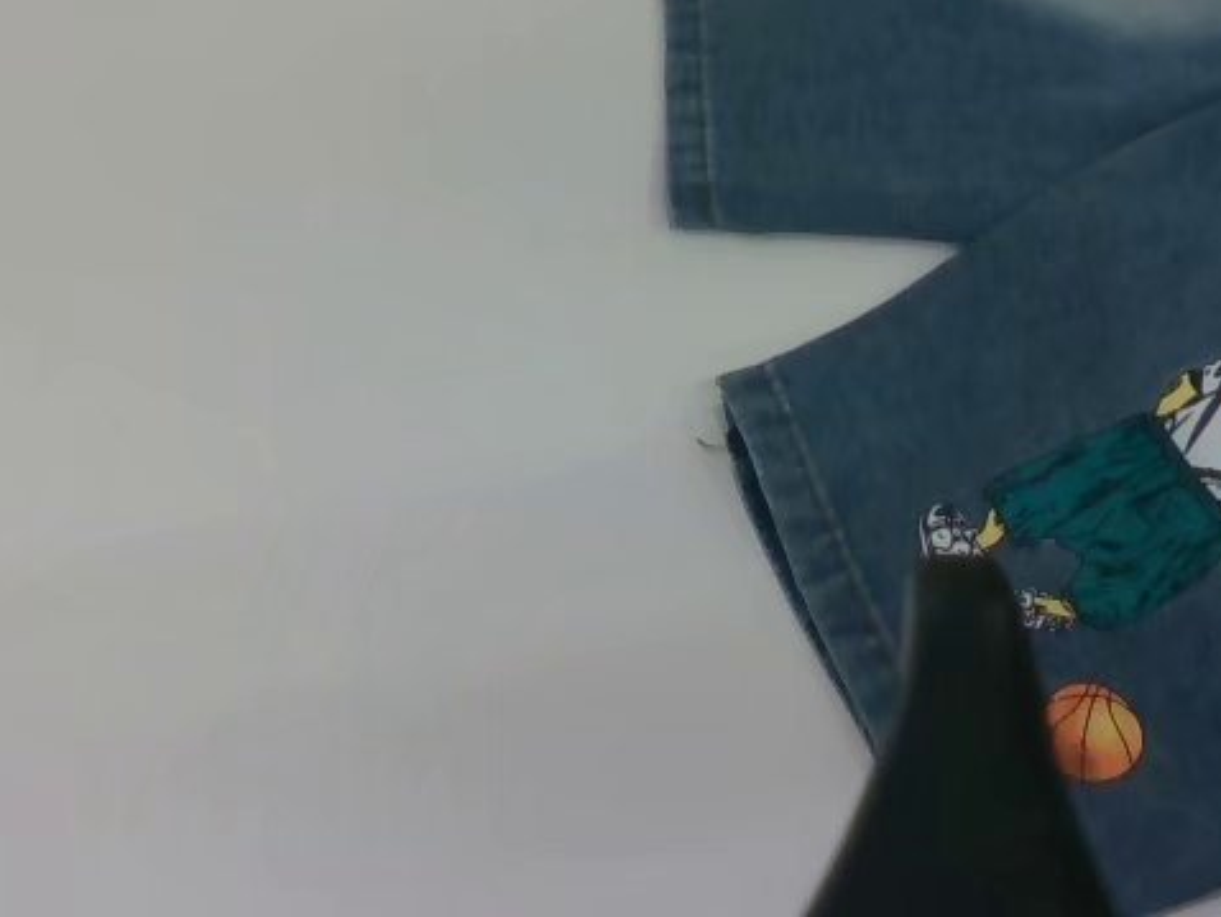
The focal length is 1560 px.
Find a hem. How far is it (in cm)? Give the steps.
Location: (788, 501)
Endpoints: (777, 572), (847, 541)
Apparent size = sqrt((847 - 777)^2 + (572 - 541)^2) = 77 px
Physical size ≈ 2.4 cm
Distance from the camera = focal length * physical size / apparent size = 1560 * 2.4 / 77 = 48.6 cm
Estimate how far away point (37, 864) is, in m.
0.43
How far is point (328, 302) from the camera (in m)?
0.55
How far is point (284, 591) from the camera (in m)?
0.48
